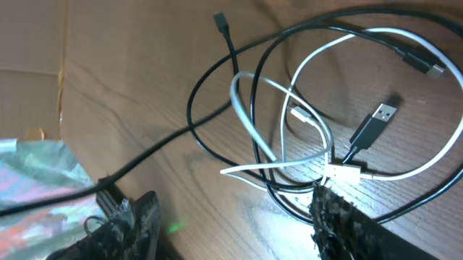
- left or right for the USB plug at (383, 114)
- right
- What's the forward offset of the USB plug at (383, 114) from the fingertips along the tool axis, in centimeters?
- 9.8 cm
